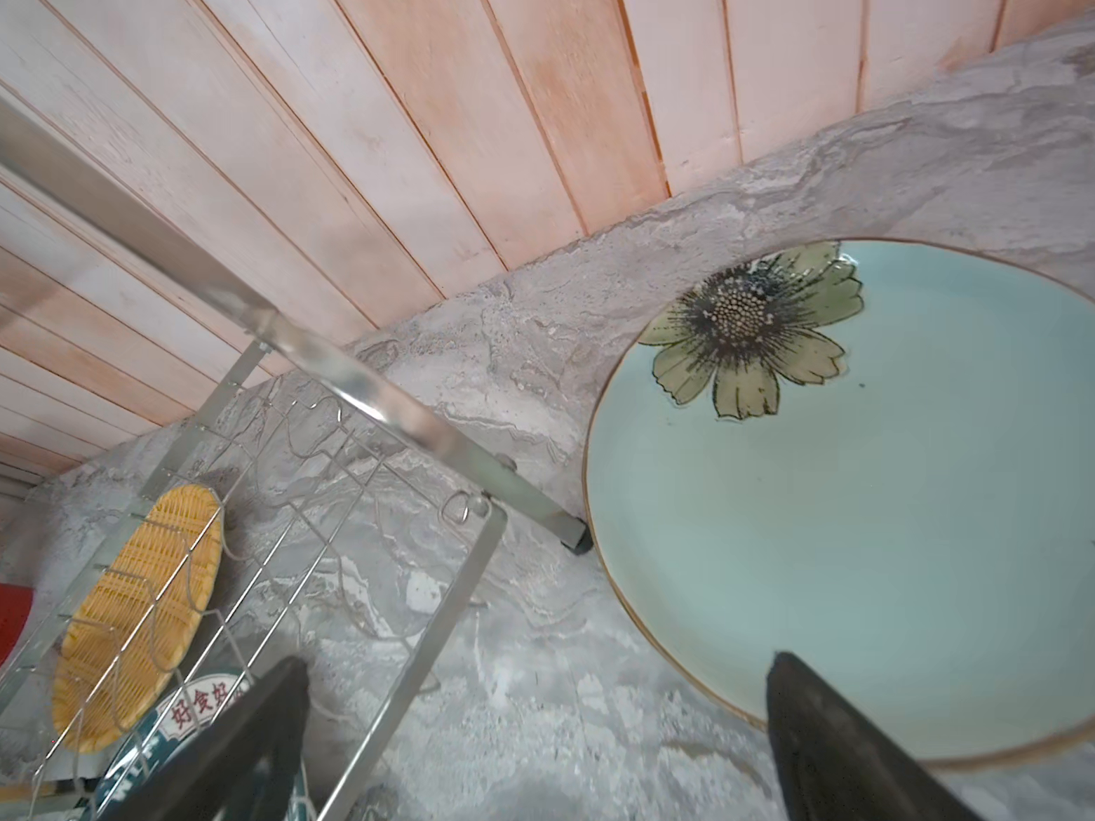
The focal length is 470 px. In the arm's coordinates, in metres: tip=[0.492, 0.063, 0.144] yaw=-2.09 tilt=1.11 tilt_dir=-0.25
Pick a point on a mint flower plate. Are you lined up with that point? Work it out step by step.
Mint flower plate: pixel (907, 481)
Where the gripper would land if lowered vertically: (679, 708)
Gap right in the picture ≈ 0.102 m
Gap up in the picture ≈ 0.069 m
Picture right, in the arm's axes = (cos(yaw), sin(yaw)) = (cos(-2.09), sin(-2.09)) = (-0.496, -0.868)
Picture up, in the arm's axes = (-sin(yaw), cos(yaw)) = (0.868, -0.496)
Move = gap right * picture right + gap up * picture up = 0.102 * (-0.496, -0.868) + 0.069 * (0.868, -0.496) = (0.009, -0.123) m
Goal = tip + move = (0.492, 0.063) + (0.009, -0.123) = (0.501, -0.060) m
Length of the move = sqrt(0.009^2 + (-0.123)^2) = 0.123 m
Lined up (within 0.02 m)? 0.123 >= 0.02, so no
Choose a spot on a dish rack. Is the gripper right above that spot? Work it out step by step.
Dish rack: pixel (318, 454)
Where the gripper would land if lowered vertically: (679, 708)
Gap right in the picture ≈ -0.253 m
Gap up in the picture ≈ 0.170 m
Picture right, in the arm's axes = (cos(yaw), sin(yaw)) = (cos(-2.09), sin(-2.09)) = (-0.496, -0.868)
Picture up, in the arm's axes = (-sin(yaw), cos(yaw)) = (0.868, -0.496)
Move = gap right * picture right + gap up * picture up = -0.253 * (-0.496, -0.868) + 0.170 * (0.868, -0.496) = (0.273, 0.135) m
Goal = tip + move = (0.492, 0.063) + (0.273, 0.135) = (0.765, 0.198) m
Length of the move = sqrt(0.273^2 + 0.135^2) = 0.305 m
Lined up (within 0.02 m)? 0.305 >= 0.02, so no
